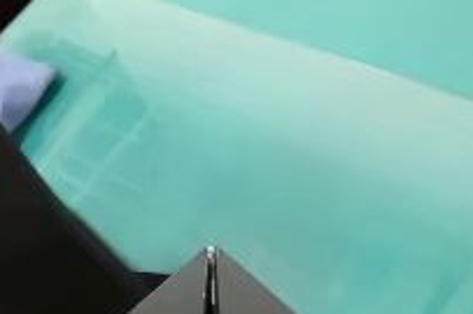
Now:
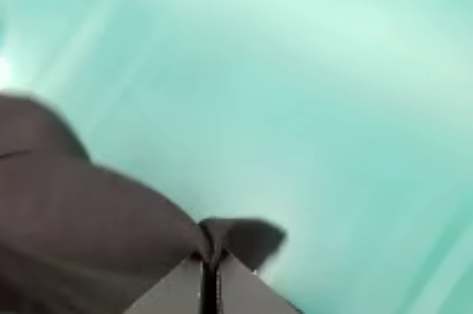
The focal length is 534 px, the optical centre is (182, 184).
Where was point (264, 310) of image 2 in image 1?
on the gripper
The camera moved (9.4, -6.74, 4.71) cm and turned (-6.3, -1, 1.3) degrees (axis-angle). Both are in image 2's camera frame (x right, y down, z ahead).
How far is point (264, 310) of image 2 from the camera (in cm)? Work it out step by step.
In image 1: it moves with the camera, so can't triangulate
Depth by eye ≈ 12.2 cm
